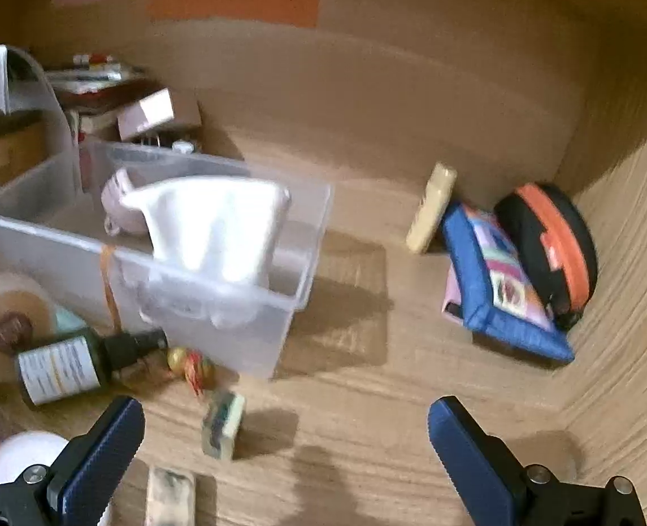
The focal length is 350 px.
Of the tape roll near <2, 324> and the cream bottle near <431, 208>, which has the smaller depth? The tape roll
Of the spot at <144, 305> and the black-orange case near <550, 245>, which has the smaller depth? The spot at <144, 305>
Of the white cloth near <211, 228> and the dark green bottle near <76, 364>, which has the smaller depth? The dark green bottle
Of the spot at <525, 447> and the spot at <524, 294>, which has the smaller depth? The spot at <525, 447>
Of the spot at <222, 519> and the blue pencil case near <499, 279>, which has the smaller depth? The spot at <222, 519>
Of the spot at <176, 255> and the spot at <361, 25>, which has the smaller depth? The spot at <176, 255>
